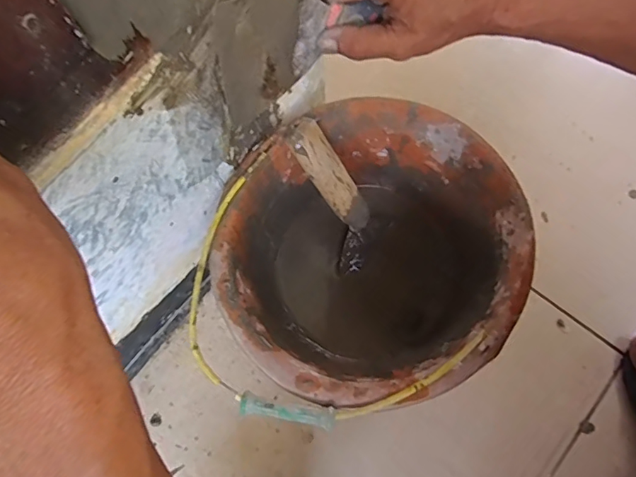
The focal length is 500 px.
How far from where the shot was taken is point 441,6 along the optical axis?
1.120 ft

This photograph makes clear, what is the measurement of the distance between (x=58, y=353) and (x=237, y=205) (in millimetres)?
306

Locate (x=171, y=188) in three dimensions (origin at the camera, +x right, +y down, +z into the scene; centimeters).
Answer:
(-12.1, -4.2, 41.3)

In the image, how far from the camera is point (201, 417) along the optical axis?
1.940 feet

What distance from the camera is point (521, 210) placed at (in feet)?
1.50

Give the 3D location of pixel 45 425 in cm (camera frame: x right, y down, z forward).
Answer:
(-8.9, 6.1, 16.4)

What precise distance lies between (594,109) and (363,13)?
0.46 m

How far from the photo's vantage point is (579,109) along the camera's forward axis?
2.226ft

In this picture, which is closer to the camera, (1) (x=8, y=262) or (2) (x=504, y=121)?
(1) (x=8, y=262)

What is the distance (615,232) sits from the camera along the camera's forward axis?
0.66 meters

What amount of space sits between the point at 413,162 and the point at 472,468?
350 mm

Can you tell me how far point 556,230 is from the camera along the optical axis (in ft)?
2.14

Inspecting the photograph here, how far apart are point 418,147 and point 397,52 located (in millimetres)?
172

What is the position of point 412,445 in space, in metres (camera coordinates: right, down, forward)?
(0.109, 0.239, 0.574)

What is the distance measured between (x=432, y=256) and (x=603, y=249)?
238mm

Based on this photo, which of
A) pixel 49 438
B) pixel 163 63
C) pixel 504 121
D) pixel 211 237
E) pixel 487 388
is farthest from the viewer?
pixel 504 121

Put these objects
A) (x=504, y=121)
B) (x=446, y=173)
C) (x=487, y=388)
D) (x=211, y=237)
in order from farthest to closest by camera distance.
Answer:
(x=504, y=121)
(x=487, y=388)
(x=446, y=173)
(x=211, y=237)

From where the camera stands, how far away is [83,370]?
0.556 feet

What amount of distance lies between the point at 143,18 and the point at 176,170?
14.4 centimetres

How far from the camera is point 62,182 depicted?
303mm

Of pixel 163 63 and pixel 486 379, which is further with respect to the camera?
pixel 486 379

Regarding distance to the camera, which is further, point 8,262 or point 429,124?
point 429,124

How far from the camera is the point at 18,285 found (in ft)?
0.54
